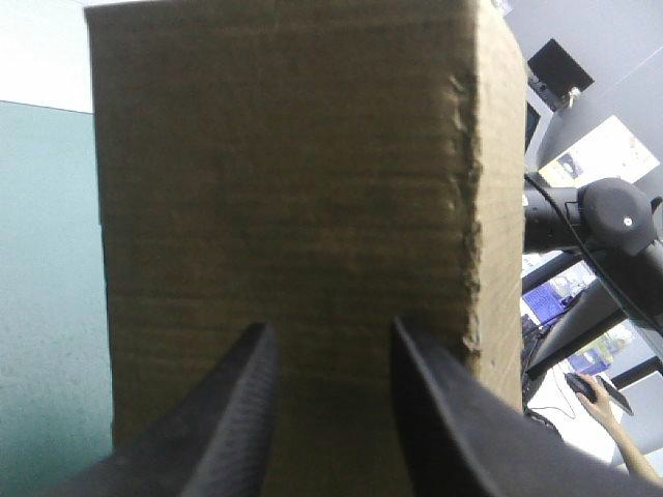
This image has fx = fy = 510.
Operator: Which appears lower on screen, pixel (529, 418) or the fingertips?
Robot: pixel (529, 418)
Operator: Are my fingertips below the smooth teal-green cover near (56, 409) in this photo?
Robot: no
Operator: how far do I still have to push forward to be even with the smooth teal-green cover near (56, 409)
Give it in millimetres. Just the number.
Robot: 221
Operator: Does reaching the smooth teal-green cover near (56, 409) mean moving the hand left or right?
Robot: left
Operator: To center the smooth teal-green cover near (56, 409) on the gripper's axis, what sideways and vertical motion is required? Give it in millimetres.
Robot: left: 207; down: 202
